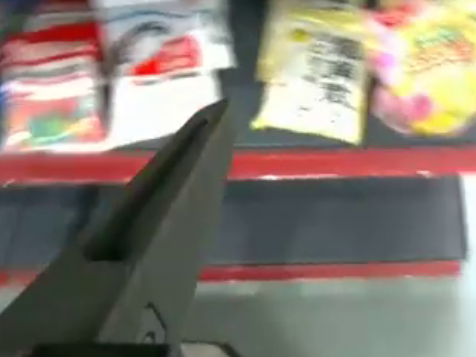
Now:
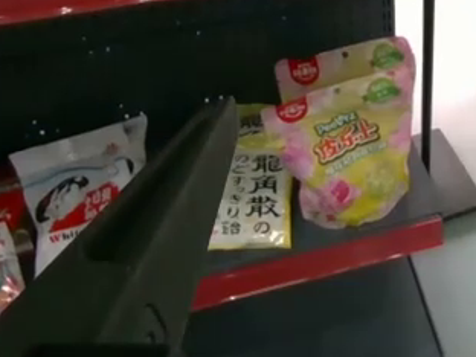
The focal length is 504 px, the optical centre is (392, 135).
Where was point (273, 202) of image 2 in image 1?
[347, 92]
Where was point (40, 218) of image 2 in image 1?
[118, 60]
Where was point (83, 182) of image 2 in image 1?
[160, 28]
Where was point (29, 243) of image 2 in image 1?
[108, 78]
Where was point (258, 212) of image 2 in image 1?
[329, 100]
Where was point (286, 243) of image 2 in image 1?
[356, 140]
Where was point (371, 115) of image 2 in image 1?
[472, 34]
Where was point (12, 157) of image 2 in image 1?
out of view
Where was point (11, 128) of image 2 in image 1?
out of view
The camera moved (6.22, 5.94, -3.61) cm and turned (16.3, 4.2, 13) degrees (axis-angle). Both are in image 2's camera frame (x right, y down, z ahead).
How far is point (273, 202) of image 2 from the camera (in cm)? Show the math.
In image 1: (347, 92)
Lens distortion: small
With the camera's turn undone = (347, 92) rotated by (-16.3, -4.2, -13) degrees = (316, 252)
Shift in y = 252 - 202 = 50 px
Pixels from centre = 252 - 135 = 117 px
Depth = (focal length * move down - pixels from centre * move ahead) / shift = (504 * 5.94 - 117 * (-3.61)) / 50 = (2993.76 - (-422.37)) / 50 = 3416.13 / 50 = 68.3 cm
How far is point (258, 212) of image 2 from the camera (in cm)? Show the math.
In image 1: (329, 100)
Lens distortion: small
With the camera's turn undone = (329, 100) rotated by (-16.3, -4.2, -13) degrees = (299, 265)
Shift in y = 265 - 212 = 53 px
Pixels from centre = 265 - 135 = 130 px
Depth = (focal length * move down - pixels from centre * move ahead) / shift = (504 * 5.94 - 130 * (-3.61)) / 53 = (2993.76 - (-469.3)) / 53 = 3463.06 / 53 = 65.3 cm
